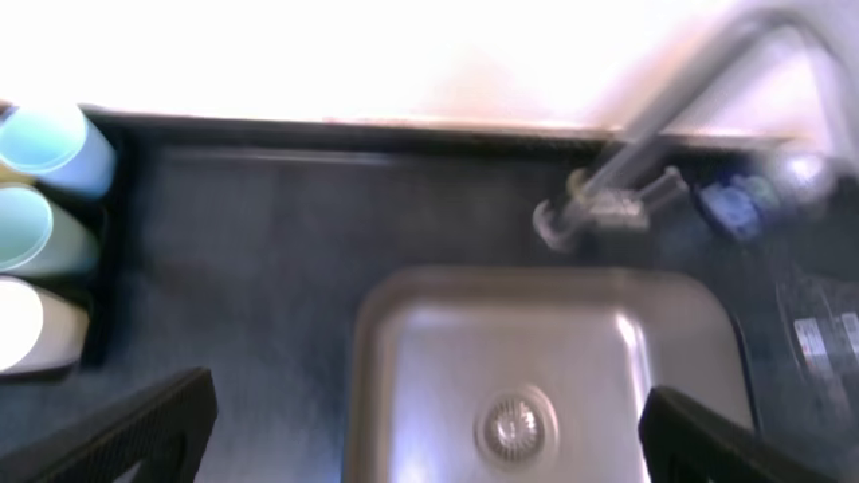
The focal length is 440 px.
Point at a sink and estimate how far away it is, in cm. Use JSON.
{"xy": [538, 350], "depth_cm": 46.9}
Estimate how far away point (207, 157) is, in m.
0.50
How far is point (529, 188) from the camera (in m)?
0.52
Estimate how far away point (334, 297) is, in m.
0.46
